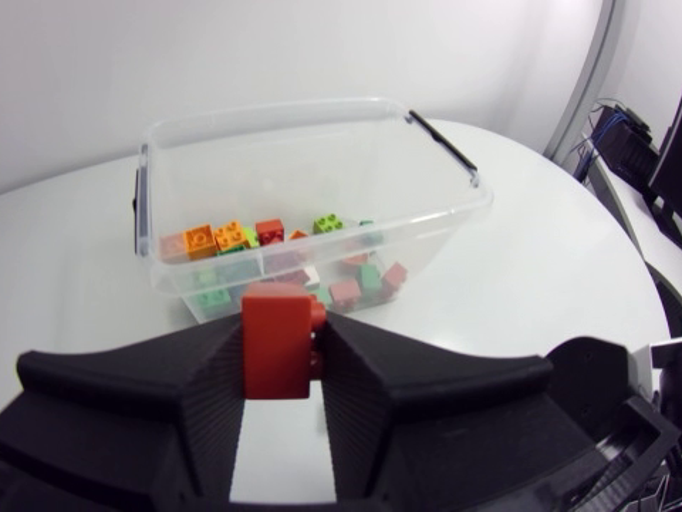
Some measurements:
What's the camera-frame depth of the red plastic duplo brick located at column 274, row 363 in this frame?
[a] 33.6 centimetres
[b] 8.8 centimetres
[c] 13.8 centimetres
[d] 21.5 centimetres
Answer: b
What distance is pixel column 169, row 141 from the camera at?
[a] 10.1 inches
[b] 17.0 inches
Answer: a
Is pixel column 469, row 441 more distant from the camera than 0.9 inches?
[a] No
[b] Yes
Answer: b
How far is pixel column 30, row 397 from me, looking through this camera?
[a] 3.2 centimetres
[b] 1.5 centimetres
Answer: a
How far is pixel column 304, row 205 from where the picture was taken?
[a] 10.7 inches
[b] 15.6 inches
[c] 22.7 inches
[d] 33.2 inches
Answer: b
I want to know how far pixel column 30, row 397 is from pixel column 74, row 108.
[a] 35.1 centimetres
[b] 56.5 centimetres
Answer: b
